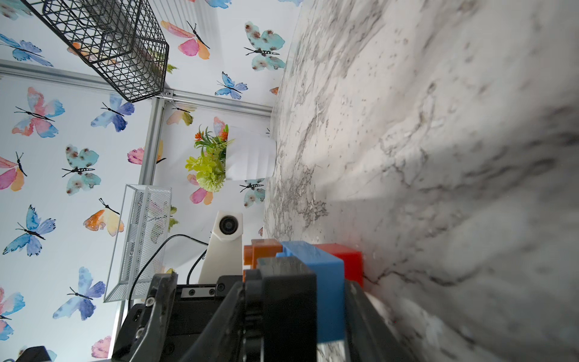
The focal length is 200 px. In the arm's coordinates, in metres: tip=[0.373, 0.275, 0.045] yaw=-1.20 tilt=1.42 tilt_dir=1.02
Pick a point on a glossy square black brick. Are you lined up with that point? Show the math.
Glossy square black brick: pixel (285, 300)
Where the gripper would land, going straight down: (370, 295)
Gap right in the image ≈ 0.030 m, after correcting for the viewing angle (in raw pixels, the point is left of the landing spot)
Gap up in the image ≈ 0.000 m
Image right, in the arm's axes = (cos(yaw), sin(yaw)) = (cos(-1.20), sin(-1.20)) = (0.362, -0.932)
Image up, in the arm's axes = (-sin(yaw), cos(yaw)) = (0.932, 0.362)
Move = gap right × image right + gap up × image up = 0.030 × (0.362, -0.932) + 0.000 × (0.932, 0.362) = (0.011, -0.028) m
Target = tip + move = (0.373, 0.275) + (0.011, -0.028) = (0.384, 0.247) m
Distance to move = √(0.011² + (-0.028)²) = 0.030 m
Lined up (within 0.02 m)? 0.030 ≥ 0.02, so no
